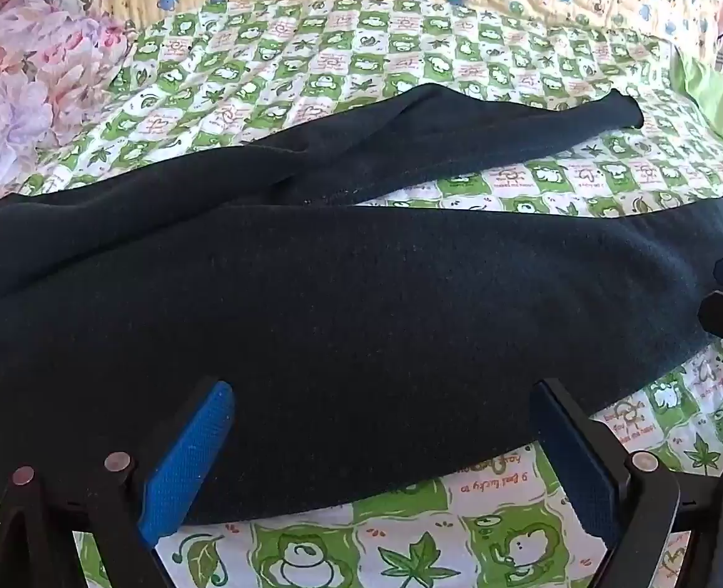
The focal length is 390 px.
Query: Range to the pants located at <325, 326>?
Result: 7.1 in
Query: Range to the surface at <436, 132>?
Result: 11.5 in
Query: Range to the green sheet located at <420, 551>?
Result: 4.8 in
